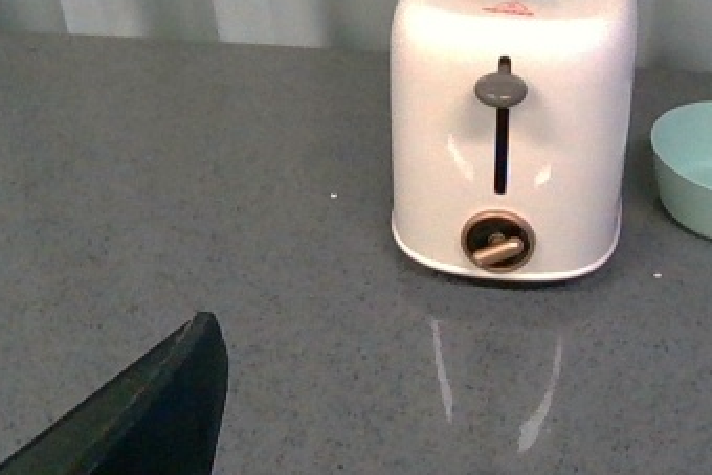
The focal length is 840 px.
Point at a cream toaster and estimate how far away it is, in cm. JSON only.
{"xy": [507, 78], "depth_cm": 38.3}
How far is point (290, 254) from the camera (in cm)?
50.3
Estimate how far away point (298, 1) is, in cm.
74.5
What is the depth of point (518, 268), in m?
0.449
